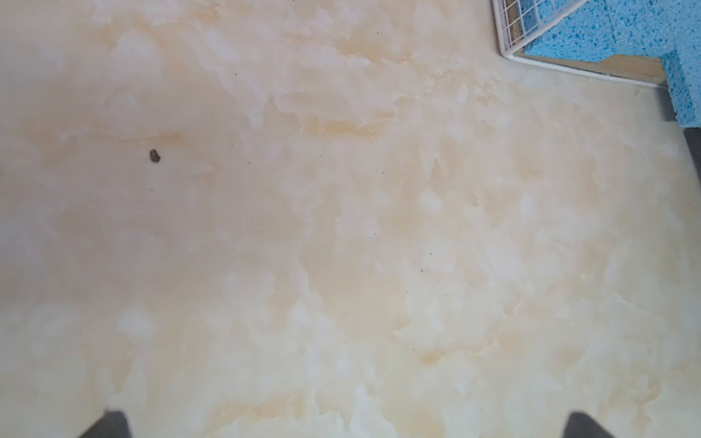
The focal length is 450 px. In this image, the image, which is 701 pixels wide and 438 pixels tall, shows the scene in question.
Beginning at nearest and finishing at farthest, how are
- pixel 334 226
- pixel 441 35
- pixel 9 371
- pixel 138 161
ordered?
pixel 9 371
pixel 138 161
pixel 334 226
pixel 441 35

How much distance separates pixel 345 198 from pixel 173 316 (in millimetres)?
106

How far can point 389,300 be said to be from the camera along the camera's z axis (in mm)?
260

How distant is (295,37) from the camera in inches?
10.33

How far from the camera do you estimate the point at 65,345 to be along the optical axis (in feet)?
0.64

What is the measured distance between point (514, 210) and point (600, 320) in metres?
0.10

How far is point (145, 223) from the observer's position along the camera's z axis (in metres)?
0.21

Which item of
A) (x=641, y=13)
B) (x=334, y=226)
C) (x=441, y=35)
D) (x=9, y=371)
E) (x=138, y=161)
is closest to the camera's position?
(x=9, y=371)

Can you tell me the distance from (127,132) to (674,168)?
419mm

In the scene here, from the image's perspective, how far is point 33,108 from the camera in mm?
203

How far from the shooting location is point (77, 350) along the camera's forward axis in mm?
198

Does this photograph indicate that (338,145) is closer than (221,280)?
No

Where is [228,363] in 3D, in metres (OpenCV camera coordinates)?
(-0.059, 0.064, 0.221)

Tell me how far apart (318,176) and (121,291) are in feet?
0.37

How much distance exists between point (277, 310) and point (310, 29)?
156 millimetres

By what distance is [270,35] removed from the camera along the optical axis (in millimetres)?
256

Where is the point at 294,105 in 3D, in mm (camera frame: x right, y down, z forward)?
(-33, -62, 255)

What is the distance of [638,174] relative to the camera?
364mm

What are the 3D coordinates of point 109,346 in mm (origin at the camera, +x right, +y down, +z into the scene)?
(-107, 52, 202)

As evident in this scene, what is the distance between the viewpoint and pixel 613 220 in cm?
34.3

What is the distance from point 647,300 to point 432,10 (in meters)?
0.25

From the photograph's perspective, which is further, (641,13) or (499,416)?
(641,13)

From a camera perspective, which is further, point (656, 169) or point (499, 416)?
point (656, 169)
